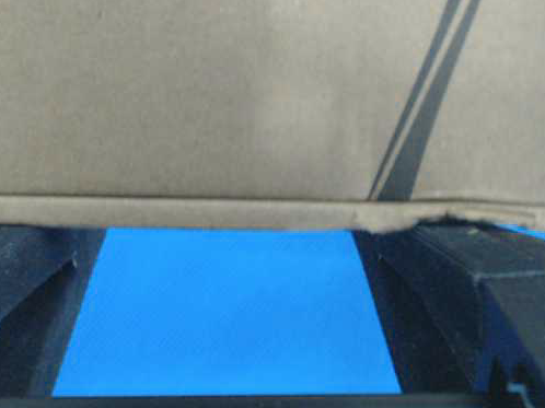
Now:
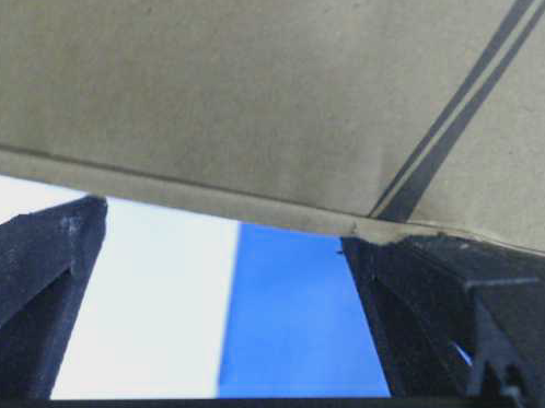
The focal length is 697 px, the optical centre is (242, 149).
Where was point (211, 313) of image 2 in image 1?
out of view
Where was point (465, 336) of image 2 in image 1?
on the gripper
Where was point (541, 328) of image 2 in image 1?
on the gripper
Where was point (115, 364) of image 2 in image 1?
out of view
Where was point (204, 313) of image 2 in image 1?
out of view
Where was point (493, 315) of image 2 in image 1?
on the gripper
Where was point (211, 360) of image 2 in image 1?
out of view
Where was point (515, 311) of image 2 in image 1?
on the gripper
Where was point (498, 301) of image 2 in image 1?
on the gripper
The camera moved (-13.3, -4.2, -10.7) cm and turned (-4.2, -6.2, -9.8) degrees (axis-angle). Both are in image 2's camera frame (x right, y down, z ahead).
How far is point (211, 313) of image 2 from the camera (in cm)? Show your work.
Same point in image 1: out of view, so can't triangulate
Depth by eye ≈ 36.4 cm
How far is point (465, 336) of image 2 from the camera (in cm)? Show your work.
Same point in image 1: it moves with the camera, so can't triangulate
Depth by eye ≈ 9.4 cm
